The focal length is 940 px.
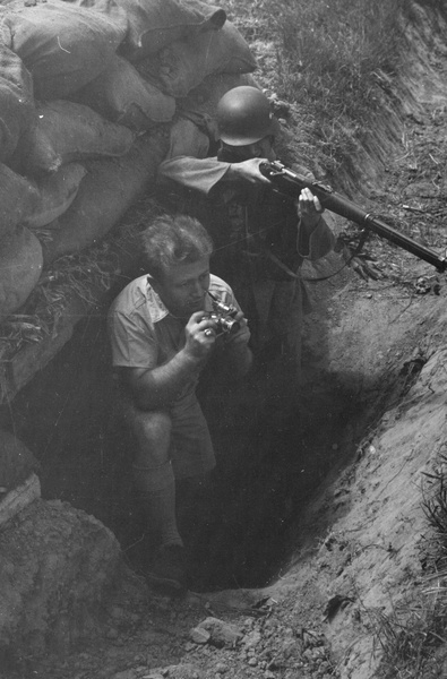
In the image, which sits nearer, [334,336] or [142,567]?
[142,567]

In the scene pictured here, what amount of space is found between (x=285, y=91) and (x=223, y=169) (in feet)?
6.67

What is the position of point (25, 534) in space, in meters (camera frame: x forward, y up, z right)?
(3.91, -0.81, -0.83)

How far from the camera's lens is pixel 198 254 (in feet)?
14.0

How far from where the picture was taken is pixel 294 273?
5.33m

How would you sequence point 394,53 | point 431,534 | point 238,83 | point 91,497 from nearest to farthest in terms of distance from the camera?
1. point 431,534
2. point 91,497
3. point 238,83
4. point 394,53

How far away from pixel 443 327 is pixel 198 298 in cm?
148

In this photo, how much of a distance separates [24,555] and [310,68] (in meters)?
4.42

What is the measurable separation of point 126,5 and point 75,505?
263 centimetres

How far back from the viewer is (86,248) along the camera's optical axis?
4680mm

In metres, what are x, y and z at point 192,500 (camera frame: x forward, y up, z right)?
(5.19, -0.89, -0.17)

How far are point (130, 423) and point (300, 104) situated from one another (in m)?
3.24

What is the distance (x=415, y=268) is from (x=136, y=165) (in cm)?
196

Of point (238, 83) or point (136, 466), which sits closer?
point (136, 466)

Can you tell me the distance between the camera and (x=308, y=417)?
5441 millimetres

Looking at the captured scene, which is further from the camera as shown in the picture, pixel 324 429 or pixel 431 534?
pixel 324 429

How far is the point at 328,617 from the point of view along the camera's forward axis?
366cm

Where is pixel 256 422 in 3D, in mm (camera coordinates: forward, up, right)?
(5504, -488, 193)

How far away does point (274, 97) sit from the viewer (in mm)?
6266

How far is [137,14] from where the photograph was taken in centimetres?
498

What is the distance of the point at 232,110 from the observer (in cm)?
500

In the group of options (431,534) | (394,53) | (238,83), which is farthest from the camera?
(394,53)

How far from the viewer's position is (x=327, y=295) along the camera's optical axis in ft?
19.6
